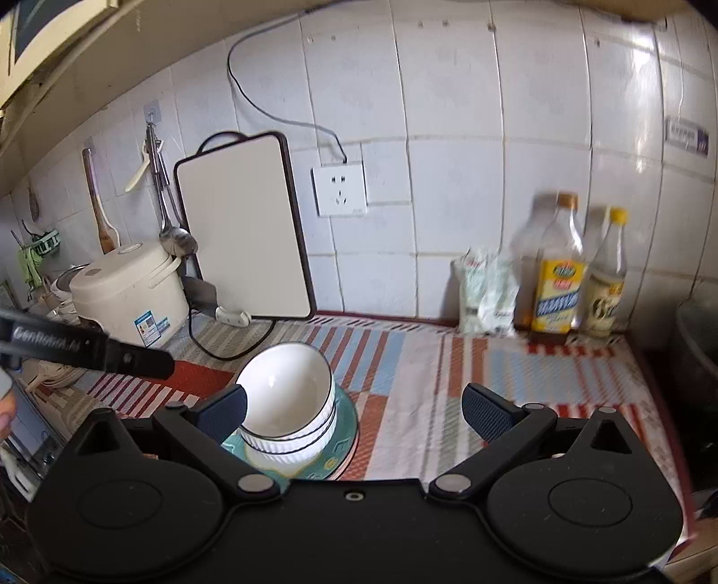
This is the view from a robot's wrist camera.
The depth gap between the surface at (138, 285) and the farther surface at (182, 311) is 0.14 m.
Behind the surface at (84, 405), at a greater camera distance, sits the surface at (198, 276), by 0.20 m.
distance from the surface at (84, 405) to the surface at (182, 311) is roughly 0.32 m
